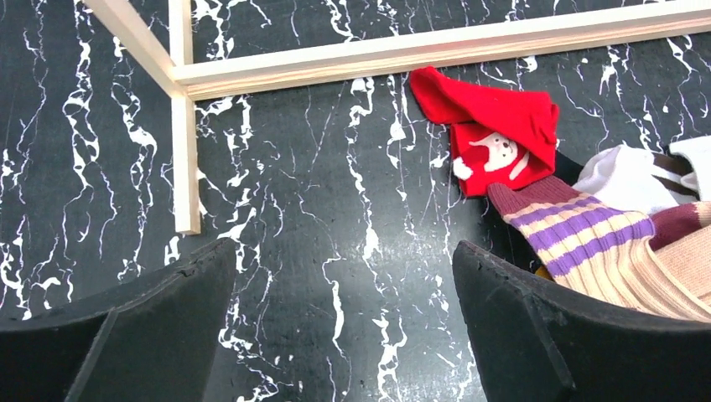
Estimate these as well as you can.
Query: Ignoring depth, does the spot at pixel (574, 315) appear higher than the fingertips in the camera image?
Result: no
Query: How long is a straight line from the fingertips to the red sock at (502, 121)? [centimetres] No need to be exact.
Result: 24
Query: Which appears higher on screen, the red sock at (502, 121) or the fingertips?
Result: the red sock at (502, 121)
